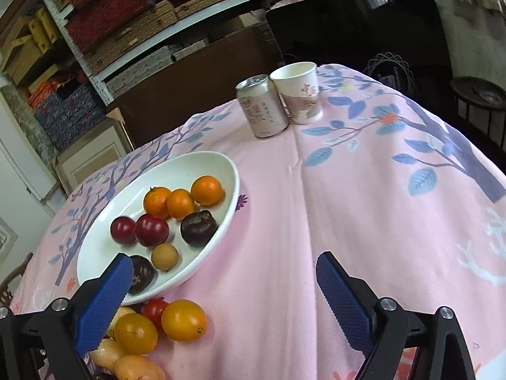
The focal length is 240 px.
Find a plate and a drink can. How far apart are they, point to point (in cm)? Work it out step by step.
Plate: at (185, 173), depth ~ 37.5 cm
Drink can: at (263, 107), depth ~ 34.1 cm
Gap in the image plane ~ 15.4 cm
Depth gap = 37.5 - 34.1 = 3.4 cm
Distance = sqrt(gap in the image plane**2 + depth gap**2) = sqrt(15.4**2 + 3.4**2) = 15.8 cm
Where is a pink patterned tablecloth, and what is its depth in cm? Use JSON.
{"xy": [379, 215], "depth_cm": 17.3}
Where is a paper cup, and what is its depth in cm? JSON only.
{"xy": [299, 92], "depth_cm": 31.1}
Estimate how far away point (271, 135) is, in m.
0.371
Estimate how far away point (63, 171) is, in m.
1.298
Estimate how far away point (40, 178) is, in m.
1.226
